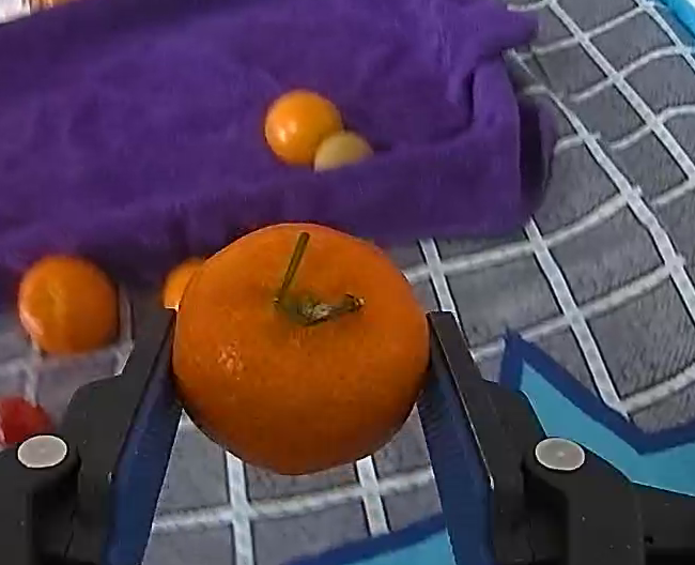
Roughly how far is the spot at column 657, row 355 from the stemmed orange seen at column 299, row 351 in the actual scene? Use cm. 16.1 centimetres.
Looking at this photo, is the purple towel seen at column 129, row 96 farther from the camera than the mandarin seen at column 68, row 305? Yes.
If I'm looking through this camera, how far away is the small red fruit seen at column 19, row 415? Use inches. 8.6 inches.
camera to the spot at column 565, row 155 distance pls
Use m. 0.264 metres.
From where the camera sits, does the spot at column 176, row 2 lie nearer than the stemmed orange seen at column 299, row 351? No.
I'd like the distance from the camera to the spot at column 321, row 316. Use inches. 4.0 inches.
